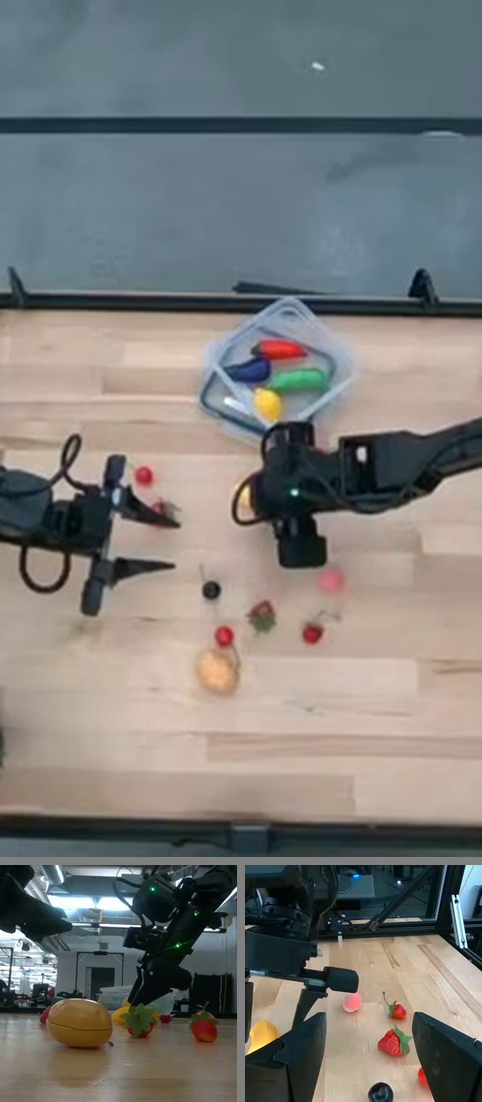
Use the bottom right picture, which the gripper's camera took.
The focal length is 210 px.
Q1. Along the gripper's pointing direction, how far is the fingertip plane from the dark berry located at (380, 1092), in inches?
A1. The dark berry located at (380, 1092): 2.7 inches.

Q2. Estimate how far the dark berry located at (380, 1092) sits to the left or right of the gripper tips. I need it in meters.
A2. That's 0.019 meters to the right.

